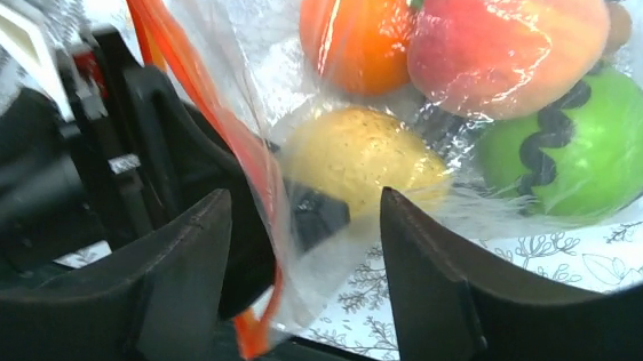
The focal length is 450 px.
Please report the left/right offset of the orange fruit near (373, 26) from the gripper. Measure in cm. right by 3.3
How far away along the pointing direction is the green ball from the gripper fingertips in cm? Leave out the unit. 4.2
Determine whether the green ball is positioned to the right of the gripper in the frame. Yes
